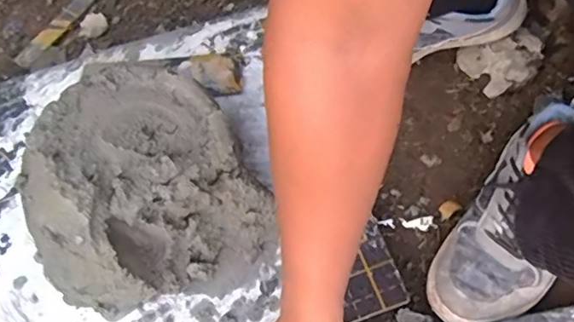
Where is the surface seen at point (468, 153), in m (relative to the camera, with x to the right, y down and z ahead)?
(0.221, -0.010, 0.645)

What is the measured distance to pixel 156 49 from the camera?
28.31 inches

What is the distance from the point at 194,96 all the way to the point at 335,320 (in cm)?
27.5

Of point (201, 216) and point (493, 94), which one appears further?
point (493, 94)

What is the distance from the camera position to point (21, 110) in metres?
0.683

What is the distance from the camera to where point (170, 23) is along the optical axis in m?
0.760

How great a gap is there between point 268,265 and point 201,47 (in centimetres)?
31.6

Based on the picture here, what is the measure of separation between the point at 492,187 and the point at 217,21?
1.403 feet

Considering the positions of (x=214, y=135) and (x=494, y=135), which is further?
(x=494, y=135)

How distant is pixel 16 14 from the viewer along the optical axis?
0.779 meters

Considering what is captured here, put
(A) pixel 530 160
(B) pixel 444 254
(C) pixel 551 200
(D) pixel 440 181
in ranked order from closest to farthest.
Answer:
(C) pixel 551 200, (A) pixel 530 160, (B) pixel 444 254, (D) pixel 440 181

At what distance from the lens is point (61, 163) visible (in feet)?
1.647

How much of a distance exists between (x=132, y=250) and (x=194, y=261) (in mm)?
64

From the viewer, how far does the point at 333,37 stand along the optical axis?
293 millimetres

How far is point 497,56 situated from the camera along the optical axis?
670mm

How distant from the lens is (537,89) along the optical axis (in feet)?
2.190

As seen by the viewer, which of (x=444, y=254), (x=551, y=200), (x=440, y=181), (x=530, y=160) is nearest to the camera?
(x=551, y=200)

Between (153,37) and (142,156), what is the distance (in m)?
0.267

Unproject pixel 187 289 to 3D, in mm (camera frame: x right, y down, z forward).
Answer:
(-103, 132, 564)

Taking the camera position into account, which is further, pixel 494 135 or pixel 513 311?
pixel 494 135

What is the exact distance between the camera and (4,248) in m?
0.605

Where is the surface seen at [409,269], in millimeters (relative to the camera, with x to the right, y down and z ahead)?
(136, 119, 594)

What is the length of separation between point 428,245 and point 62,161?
1.297 feet
